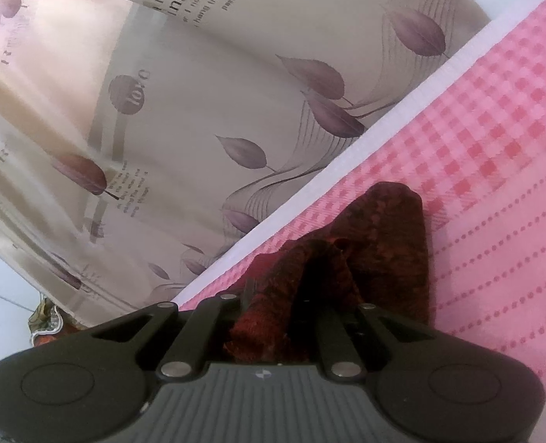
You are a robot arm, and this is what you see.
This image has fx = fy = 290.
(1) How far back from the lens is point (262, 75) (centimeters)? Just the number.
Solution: 36.2
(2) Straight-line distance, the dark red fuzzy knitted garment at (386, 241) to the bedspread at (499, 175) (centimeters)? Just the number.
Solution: 9.9
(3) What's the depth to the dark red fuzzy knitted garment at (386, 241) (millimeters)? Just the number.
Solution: 152
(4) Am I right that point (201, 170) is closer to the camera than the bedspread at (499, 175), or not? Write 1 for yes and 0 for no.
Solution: 0
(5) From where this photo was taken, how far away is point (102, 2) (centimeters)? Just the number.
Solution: 29.8
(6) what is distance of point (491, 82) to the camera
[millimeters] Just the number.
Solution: 186
